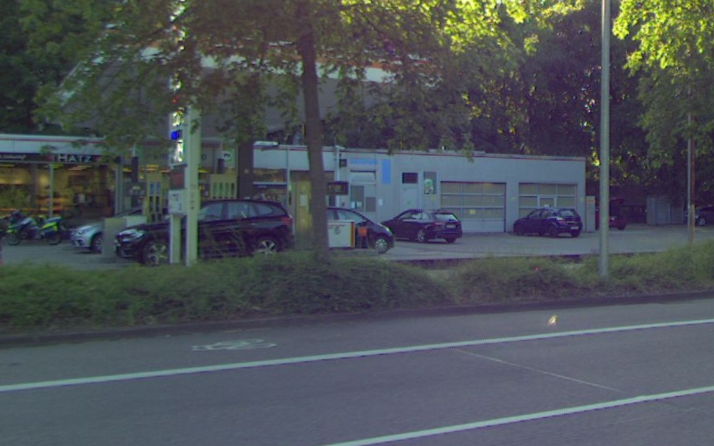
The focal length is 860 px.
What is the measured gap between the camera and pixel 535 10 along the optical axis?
65711 mm

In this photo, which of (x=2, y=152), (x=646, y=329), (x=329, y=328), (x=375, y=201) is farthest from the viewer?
(x=375, y=201)

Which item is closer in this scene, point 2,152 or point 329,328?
point 329,328

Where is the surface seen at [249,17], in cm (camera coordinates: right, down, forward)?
(-158, -298, 1325)

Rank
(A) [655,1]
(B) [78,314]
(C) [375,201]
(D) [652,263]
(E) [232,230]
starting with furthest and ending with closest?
1. (C) [375,201]
2. (A) [655,1]
3. (D) [652,263]
4. (E) [232,230]
5. (B) [78,314]

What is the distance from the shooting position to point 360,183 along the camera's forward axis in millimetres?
43059

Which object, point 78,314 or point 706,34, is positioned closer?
point 78,314

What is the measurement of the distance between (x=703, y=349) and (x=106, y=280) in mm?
7658

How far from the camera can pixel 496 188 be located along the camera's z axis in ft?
153

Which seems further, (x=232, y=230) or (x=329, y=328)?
(x=232, y=230)

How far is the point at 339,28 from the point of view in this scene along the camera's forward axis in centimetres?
1451

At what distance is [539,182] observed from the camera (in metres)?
47.5

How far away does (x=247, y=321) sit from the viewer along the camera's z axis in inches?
466

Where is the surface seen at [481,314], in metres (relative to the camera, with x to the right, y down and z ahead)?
(1.71, 1.19, 11.67)

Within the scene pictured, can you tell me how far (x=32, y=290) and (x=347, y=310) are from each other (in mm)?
3992

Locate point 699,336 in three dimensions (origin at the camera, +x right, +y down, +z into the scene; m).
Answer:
(3.69, 1.18, 8.95)

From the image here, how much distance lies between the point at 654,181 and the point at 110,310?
187 feet

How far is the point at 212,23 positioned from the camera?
11.3 meters

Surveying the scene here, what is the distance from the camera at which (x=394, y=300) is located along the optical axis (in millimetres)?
12737

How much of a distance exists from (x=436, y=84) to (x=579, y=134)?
51827mm

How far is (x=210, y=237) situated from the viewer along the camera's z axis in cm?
1274

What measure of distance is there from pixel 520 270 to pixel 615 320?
3.74 meters

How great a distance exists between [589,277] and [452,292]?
117 inches
